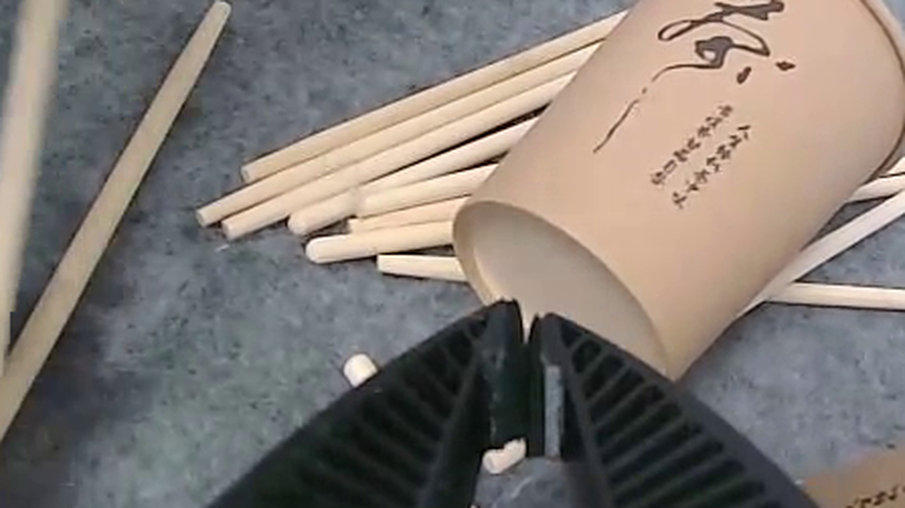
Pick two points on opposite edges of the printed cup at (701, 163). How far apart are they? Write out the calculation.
Physical size ≈ 5.8 cm
Opposite edges: (583, 65), (803, 247)
Apparent size = sqrt((803 - 583)^2 + (247 - 65)^2) = 286 px
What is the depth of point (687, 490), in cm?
9.0
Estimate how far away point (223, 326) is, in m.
0.181
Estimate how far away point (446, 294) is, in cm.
19.8
